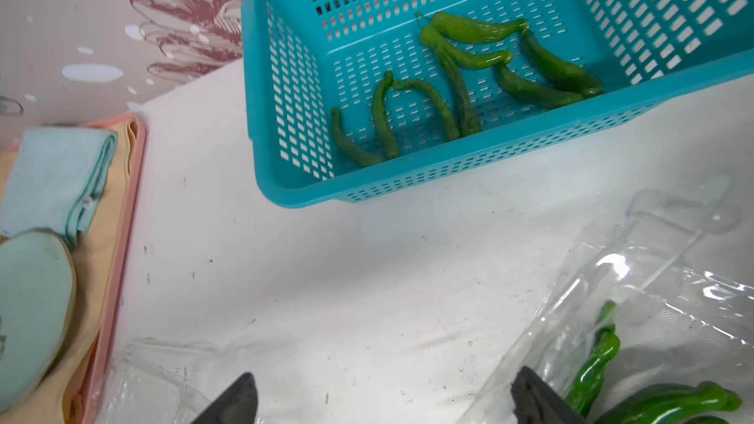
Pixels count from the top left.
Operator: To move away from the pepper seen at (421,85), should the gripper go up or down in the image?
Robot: Down
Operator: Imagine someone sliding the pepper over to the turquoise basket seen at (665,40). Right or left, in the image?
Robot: Right
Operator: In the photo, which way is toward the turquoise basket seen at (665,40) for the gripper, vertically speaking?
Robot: Up
